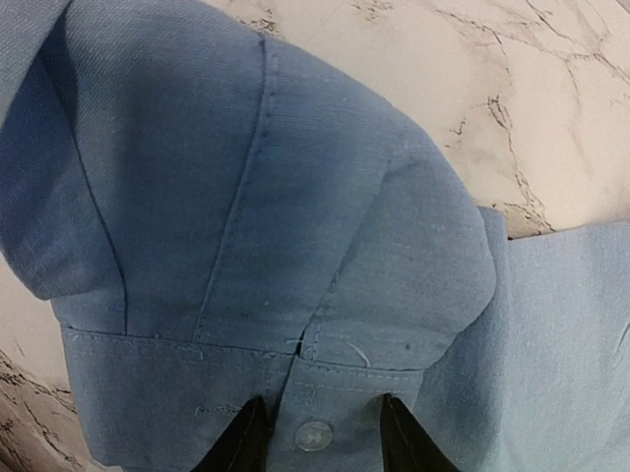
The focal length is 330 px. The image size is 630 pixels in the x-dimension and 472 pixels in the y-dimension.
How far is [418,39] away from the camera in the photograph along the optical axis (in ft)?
0.34

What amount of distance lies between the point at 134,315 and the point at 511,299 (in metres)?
0.12

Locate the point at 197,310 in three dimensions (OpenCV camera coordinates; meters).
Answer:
(-0.034, 0.019, 0.087)

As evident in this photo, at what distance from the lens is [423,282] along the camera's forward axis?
0.287 ft

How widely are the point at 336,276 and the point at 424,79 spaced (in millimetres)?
75

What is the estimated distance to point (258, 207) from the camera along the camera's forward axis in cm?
8.1

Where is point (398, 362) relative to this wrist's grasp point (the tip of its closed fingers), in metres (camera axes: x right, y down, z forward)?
(0.022, -0.017, 0.000)

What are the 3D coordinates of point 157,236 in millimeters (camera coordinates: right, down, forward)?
(-42, -2, 78)

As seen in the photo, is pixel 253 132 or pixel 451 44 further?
pixel 451 44

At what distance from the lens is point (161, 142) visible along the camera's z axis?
2.77 inches

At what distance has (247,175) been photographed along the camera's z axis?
0.255 feet

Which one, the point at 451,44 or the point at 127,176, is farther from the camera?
the point at 451,44

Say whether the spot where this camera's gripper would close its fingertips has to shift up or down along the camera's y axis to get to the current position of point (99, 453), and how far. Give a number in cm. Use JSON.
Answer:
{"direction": "down", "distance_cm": 2.3}

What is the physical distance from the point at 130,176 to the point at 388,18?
102 millimetres

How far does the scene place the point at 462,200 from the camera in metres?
0.09

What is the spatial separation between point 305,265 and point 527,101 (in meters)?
0.11

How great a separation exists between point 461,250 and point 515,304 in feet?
0.12

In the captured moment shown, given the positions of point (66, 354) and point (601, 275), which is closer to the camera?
point (66, 354)

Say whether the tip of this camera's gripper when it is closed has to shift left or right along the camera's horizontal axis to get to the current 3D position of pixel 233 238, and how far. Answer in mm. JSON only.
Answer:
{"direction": "left", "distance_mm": 23}

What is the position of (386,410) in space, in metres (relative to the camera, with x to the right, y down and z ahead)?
(0.018, 0.048, 0.085)

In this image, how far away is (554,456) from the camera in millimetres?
104

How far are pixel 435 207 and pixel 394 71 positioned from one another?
5.3 cm

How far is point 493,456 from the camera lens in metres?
0.09

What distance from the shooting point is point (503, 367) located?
9.4cm

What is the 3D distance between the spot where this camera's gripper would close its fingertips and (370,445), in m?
0.02
